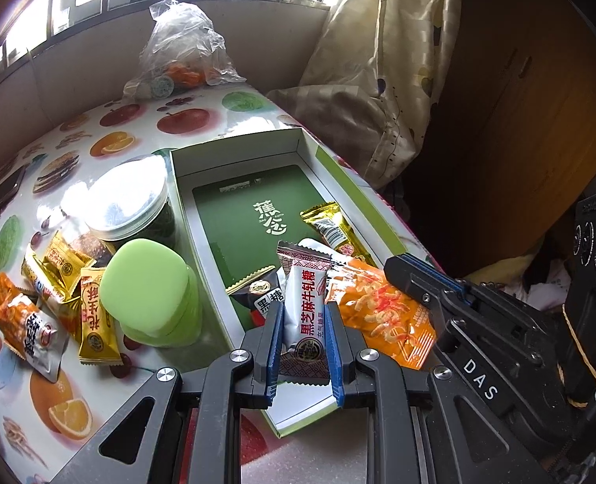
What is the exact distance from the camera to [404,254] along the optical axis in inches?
5.97

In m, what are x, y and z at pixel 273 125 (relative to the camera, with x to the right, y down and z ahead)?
(-0.036, -0.167, 0.317)

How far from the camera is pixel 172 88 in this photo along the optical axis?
0.34m

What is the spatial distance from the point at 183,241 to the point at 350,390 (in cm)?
16.9

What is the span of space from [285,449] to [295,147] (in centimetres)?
29.2

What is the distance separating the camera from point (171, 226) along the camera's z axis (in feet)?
0.56

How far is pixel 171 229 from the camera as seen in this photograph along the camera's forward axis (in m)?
0.17

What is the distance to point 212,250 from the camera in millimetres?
188

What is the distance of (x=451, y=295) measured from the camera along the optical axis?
0.347ft

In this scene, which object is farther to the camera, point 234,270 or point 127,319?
point 234,270

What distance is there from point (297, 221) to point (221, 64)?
348 mm

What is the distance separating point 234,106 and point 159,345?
14.14 inches

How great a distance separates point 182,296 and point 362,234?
0.17m

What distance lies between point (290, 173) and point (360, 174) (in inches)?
14.15

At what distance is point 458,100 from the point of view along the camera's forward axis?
55.6 centimetres

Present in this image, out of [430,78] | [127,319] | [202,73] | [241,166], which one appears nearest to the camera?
[127,319]

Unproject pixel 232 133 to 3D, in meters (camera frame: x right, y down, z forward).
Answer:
(-0.087, -0.145, 0.294)

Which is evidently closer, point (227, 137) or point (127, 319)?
point (127, 319)

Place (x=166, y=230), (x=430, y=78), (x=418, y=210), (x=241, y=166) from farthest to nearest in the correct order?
1. (x=418, y=210)
2. (x=430, y=78)
3. (x=241, y=166)
4. (x=166, y=230)

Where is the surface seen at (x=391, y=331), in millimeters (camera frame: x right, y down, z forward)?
(53, 50, 124)

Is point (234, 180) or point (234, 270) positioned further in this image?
point (234, 180)

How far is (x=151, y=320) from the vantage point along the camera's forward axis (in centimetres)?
9.6

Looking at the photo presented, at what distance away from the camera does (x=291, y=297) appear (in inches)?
4.60
